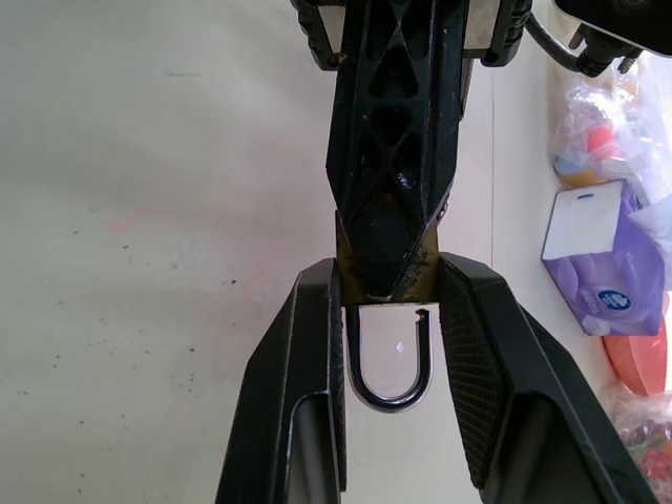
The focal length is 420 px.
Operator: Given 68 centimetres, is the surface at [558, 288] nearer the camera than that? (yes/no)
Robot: Yes.
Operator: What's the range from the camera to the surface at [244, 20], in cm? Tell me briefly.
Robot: Roughly 17.9 centimetres from the viewpoint.
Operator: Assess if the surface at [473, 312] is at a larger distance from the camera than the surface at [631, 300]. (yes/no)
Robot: No.
